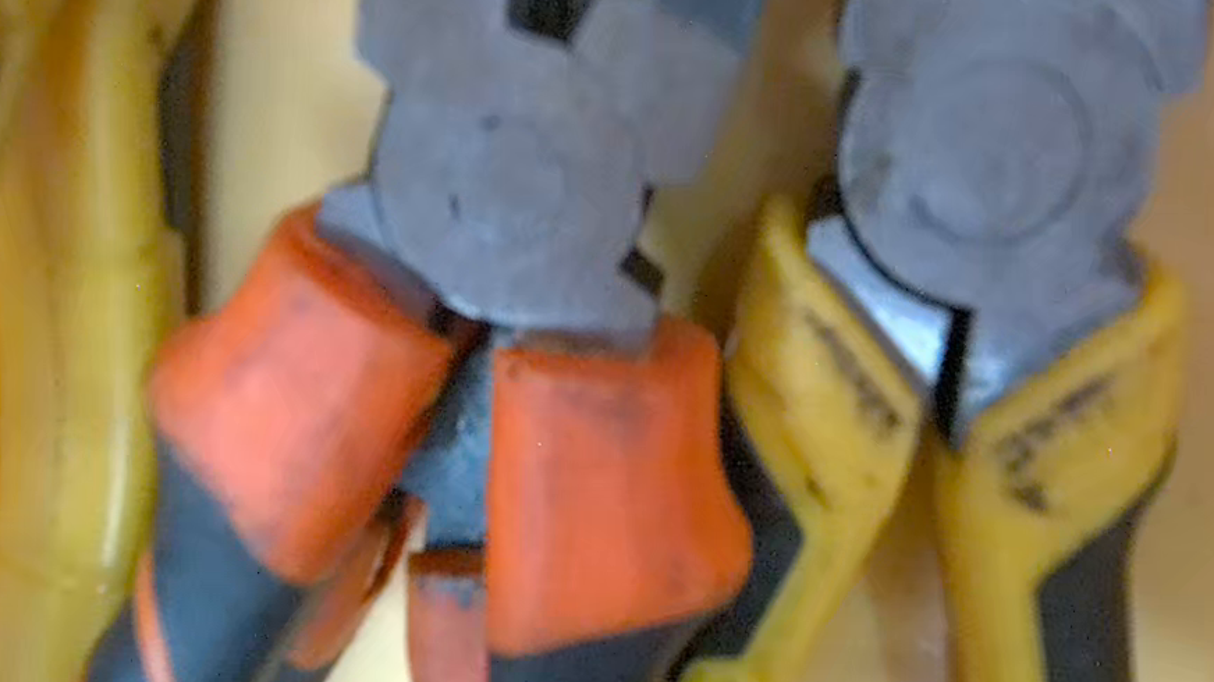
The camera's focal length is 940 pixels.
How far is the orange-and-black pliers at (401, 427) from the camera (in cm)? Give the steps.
Physical size ≈ 4.3 cm
Edge pixels: (152, 380), (727, 489)
Size in pixels = √((727 - 152)² + (489 - 380)²) = 585 px
Depth = focal length × physical size / size in pixels = 940 × 4.3 / 585 = 6.9 cm
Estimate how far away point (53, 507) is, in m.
0.092
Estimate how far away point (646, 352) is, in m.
0.068
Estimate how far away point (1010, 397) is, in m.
0.069
